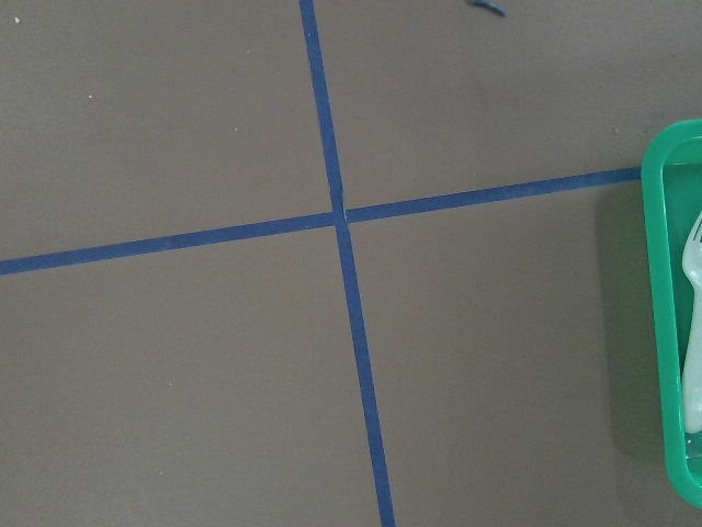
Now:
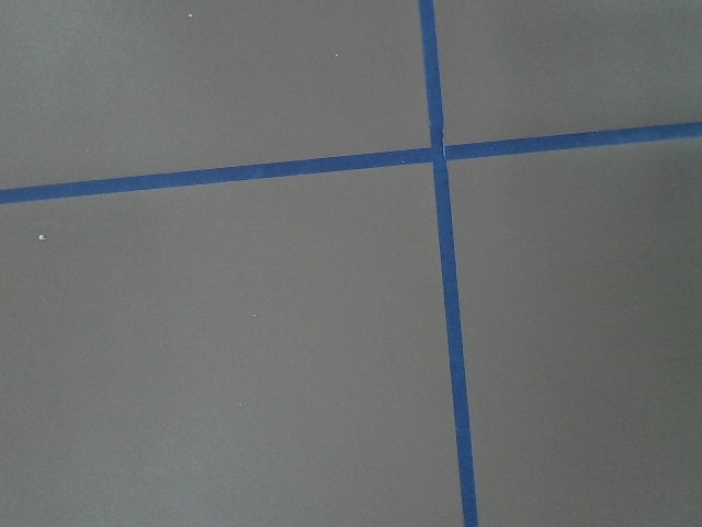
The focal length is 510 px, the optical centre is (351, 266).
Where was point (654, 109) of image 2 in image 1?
[535, 165]
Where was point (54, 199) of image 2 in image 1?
out of view
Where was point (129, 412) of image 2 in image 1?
[50, 489]
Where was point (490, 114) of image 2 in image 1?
[386, 178]
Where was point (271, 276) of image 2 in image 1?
[186, 344]
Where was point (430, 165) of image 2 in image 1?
[333, 228]
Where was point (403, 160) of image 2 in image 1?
[307, 225]
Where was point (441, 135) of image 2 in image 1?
[341, 200]
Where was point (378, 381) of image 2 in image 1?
[297, 439]
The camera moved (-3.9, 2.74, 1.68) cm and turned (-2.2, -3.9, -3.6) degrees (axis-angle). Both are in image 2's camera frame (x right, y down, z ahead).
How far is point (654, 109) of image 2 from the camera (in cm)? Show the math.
Match in image 1: (535, 165)
Lens distortion: small
With the camera's turn undone = (535, 165) rotated by (2.2, 3.9, 3.6) degrees = (584, 155)
Parallax in x = 584 − 654 = -70 px
Pixels from centre = 584 − 351 = 233 px
Depth = (focal length × move right − pixels from centre × move ahead) / parallax = (510 × (-3.9) − 233 × 1.68) / (-70) = (-1989 − 391.44) / (-70) = -2380.44 / (-70) = 34.0 cm
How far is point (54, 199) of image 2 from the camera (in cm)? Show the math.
Match in image 1: out of view, so can't triangulate
Depth ≈ 35.5 cm
